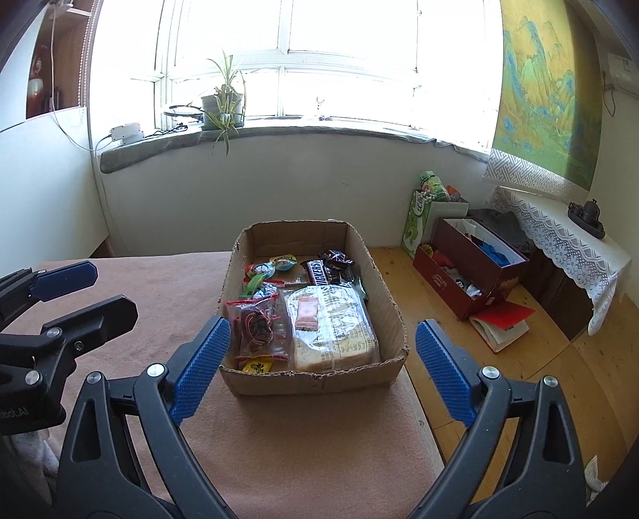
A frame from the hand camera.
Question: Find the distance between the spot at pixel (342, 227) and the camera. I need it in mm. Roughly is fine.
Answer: 396 mm

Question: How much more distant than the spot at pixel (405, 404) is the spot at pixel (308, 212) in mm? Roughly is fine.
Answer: 627 mm

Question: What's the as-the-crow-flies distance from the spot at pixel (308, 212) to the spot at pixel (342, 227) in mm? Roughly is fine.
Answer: 445 mm

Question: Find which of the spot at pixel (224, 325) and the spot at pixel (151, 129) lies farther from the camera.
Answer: The spot at pixel (151, 129)

